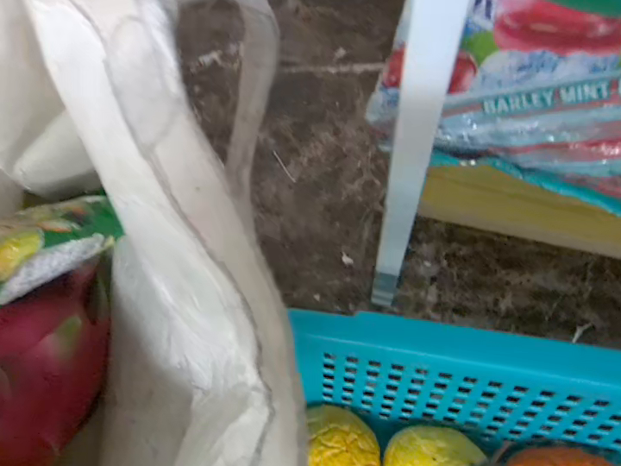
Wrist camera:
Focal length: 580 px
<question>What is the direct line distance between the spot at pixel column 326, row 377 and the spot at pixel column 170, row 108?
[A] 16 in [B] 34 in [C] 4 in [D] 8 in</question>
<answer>D</answer>
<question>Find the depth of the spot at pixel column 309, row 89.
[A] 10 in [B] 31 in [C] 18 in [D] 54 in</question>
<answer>C</answer>
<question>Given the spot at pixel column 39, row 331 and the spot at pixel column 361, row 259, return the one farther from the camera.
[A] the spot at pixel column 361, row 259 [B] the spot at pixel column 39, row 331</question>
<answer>A</answer>
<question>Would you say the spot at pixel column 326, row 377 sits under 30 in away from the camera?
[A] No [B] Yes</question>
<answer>B</answer>
